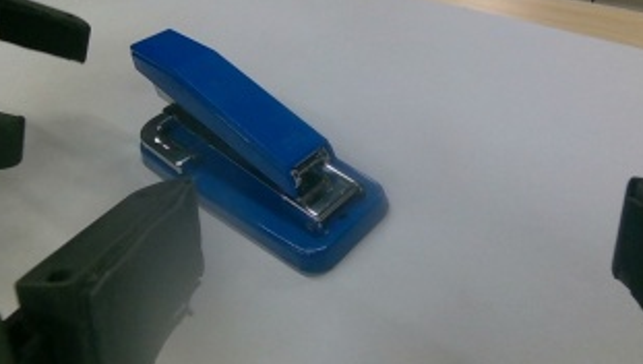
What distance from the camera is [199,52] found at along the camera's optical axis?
0.665 ft

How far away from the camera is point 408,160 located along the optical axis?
21.4 cm

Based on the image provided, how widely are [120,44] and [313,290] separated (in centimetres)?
28.2

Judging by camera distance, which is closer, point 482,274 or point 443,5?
point 482,274

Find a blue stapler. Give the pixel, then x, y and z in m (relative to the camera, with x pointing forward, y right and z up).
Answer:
(259,156), at (0.177, -0.023, 0.010)

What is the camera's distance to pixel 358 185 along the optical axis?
18.3 cm

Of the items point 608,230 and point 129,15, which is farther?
point 129,15

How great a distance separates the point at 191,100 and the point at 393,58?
5.62 inches

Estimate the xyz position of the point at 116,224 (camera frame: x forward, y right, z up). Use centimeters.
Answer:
(7.4, -3.2, -0.7)

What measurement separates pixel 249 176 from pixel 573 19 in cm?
29.5

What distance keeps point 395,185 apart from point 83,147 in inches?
6.98

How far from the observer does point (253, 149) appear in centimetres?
17.8

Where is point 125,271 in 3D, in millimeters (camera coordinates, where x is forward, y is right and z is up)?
(67, -28, -13)

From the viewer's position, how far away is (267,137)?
0.177 m

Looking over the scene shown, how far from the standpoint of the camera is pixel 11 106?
1.019 feet

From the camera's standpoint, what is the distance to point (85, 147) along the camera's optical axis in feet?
0.860

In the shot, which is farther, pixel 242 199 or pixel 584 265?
pixel 242 199

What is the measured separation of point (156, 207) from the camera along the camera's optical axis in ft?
0.260
